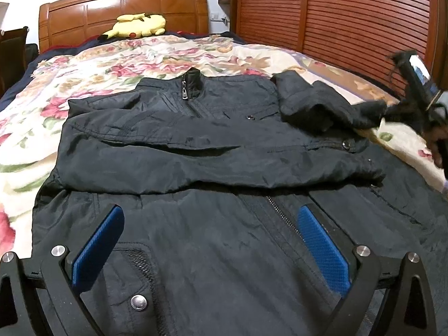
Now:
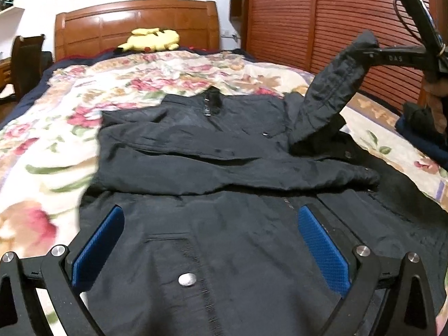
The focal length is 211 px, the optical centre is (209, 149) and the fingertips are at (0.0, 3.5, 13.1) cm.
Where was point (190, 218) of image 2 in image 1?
[148, 224]
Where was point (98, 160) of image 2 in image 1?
[57, 155]
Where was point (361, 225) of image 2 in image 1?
[361, 226]
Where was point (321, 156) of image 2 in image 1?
[316, 144]
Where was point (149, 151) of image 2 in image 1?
[113, 141]
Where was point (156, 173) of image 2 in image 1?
[117, 168]
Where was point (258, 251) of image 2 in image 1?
[228, 269]
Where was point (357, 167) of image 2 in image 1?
[358, 158]
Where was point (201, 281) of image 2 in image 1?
[154, 305]
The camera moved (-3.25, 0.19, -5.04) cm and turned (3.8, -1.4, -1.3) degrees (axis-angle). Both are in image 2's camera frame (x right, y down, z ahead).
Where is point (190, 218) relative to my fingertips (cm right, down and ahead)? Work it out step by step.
Same point in image 1: (148, 224)
Lens distortion: too large to triangulate
Depth by eye ≈ 22.7 cm
Right of the camera ≈ -2.1 cm
Down from the camera ≈ 7.8 cm
From the fingertips = (right, down, depth) − fingertips = (-2.1, 7.8, 22.7) − (0.0, 3.5, 13.1) = (-2.1, 4.3, 9.6) cm
Between the fingers? no
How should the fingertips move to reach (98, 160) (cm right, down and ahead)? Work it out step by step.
Same point in image 1: (57, 155)
Lens distortion: too large to triangulate
Depth by eye ≈ 28.8 cm
Right of the camera ≈ -16.9 cm
Down from the camera ≈ 1.7 cm
From the fingertips = (right, down, depth) − fingertips = (-16.9, 1.7, 28.8) − (0.0, 3.5, 13.1) = (-16.9, -1.8, 15.7) cm
Between the fingers? no
